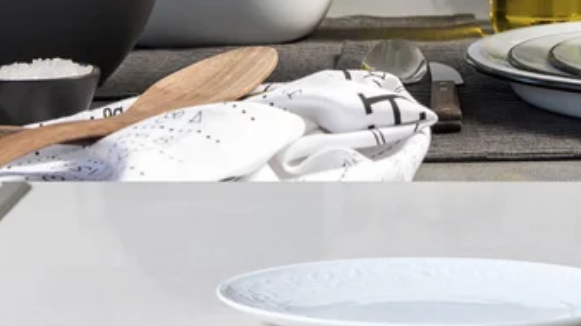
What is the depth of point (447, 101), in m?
1.852
